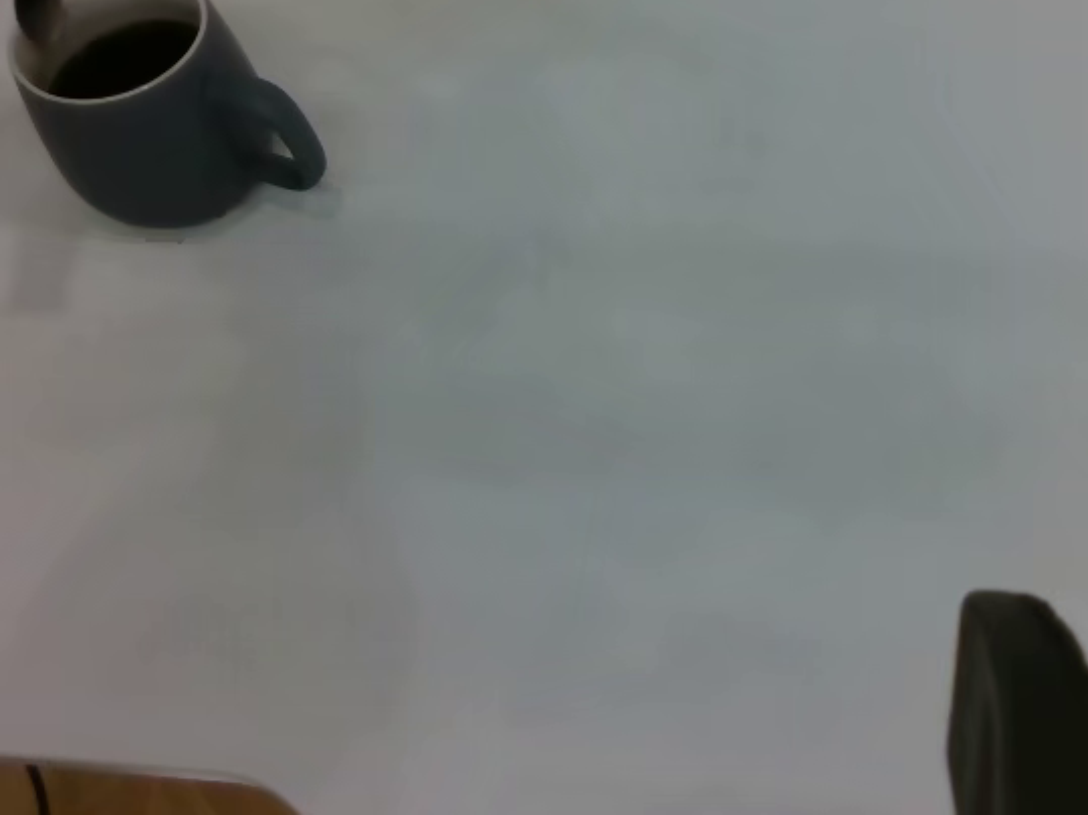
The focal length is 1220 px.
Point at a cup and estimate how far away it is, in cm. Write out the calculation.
Location: (172, 150)
Edge pixels: (69, 181), (235, 43)
Span in the image = sqrt((235 - 69)^2 + (181 - 43)^2) = 216 px
True span ≈ 9.9 cm
Distance = focal length * true span / span in the image = 1220 * 9.9 / 216 = 55.9 cm
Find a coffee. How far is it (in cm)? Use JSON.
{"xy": [124, 59], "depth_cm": 55.7}
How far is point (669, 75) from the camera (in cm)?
62.4
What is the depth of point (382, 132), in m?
0.606
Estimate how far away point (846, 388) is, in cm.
53.4
